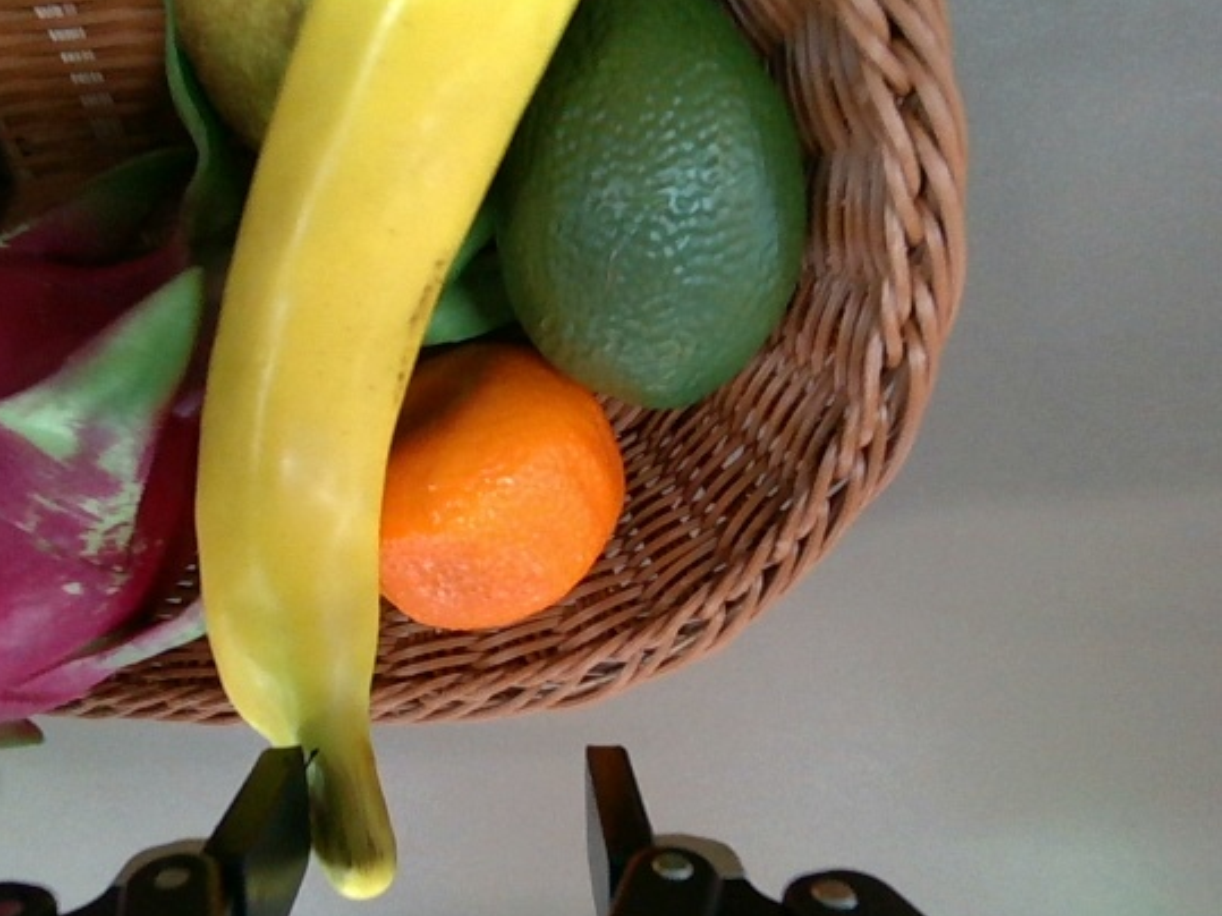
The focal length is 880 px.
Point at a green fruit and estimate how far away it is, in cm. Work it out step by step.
Pixel: (649, 182)
Edges: (572, 376), (741, 37)
Size in the image = sqrt((741 - 572)^2 + (376 - 37)^2) = 379 px
True size ≈ 6.9 cm
Depth = focal length * true size / size in the image = 880 * 6.9 / 379 = 16.0 cm
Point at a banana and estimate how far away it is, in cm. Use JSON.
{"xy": [438, 17], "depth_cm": 11.4}
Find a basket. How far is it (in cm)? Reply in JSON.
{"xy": [39, 28], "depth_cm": 21.4}
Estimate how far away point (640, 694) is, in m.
0.321
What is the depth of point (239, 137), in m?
0.180
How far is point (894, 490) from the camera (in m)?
0.268
